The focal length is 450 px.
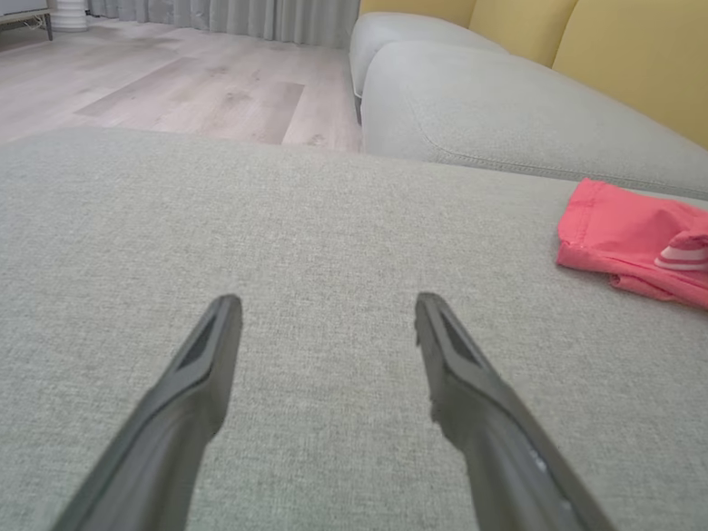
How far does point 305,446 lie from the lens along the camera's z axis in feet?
0.536

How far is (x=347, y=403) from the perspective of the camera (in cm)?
18.0

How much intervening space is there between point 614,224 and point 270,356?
24.9cm

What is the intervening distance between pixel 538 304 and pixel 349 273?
0.341 feet

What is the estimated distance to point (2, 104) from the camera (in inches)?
57.32

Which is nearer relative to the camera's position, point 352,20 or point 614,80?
point 614,80

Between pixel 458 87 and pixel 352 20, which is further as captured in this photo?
pixel 352 20

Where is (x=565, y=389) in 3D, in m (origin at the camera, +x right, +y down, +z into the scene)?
(0.094, 0.056, 0.202)

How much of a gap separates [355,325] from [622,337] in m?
0.140

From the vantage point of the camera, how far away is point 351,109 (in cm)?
201.5

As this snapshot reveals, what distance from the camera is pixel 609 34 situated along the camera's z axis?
1253 millimetres

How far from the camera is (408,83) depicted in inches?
37.39

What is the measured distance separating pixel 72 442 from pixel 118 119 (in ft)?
5.286

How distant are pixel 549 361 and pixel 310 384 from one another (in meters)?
0.114

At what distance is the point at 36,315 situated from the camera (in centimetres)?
19.2

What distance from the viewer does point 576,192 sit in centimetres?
36.1

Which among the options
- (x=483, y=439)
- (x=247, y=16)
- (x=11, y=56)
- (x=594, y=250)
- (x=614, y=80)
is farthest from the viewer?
(x=247, y=16)

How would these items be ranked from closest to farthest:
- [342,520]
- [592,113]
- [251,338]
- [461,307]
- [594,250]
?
[342,520] → [251,338] → [461,307] → [594,250] → [592,113]

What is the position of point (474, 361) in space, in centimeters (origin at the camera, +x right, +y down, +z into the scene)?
(2.3, 1.9, 8.7)

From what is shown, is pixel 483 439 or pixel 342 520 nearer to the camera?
pixel 483 439

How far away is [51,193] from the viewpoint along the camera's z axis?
287 mm

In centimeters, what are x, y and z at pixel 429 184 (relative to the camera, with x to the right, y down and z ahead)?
(6.3, -6.7, 37.7)

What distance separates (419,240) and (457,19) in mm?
2718
